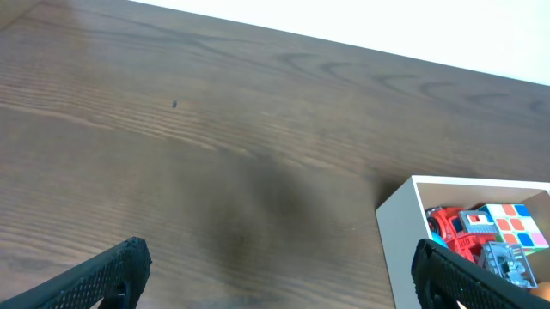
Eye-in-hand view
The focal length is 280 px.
(1) What's the z-distance of the colourful puzzle cube from the camera?
[A] 20.2 cm
[B] 34.8 cm
Solution: B
(2) What's the z-distance of the red toy from the camera?
[A] 32.0 cm
[B] 8.7 cm
[C] 16.7 cm
Solution: A
(3) How far do the fingertips need to slide left or right to match up with the colourful puzzle cube?
[A] right by 29.2 cm
[B] left by 29.2 cm
Solution: A
(4) How far apart sideways are the gripper tips and the red toy, and in what direction?
[A] right by 21.8 cm
[B] left by 21.8 cm
Solution: A
